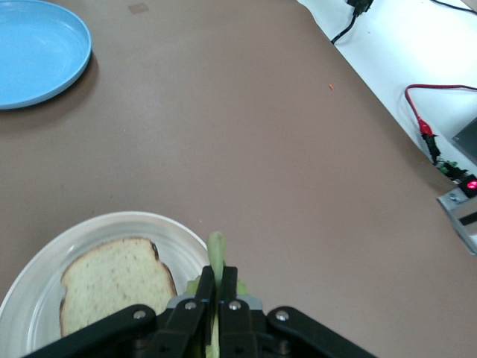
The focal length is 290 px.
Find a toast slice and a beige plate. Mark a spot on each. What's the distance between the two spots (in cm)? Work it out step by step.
Toast slice: pixel (112, 280), depth ≈ 27.8 cm
Beige plate: pixel (30, 298), depth ≈ 25.4 cm
Offset across the image ≈ 6.3 cm
Depth offset = 27.8 - 25.4 = 2.4 cm
Total distance = sqrt(offset across the image^2 + depth offset^2) = sqrt(6.3^2 + 2.4^2) = 6.7 cm
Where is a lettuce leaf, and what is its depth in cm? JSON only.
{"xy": [215, 250], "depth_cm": 16.1}
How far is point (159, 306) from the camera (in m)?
0.269
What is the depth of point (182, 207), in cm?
32.9
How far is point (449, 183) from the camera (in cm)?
39.1
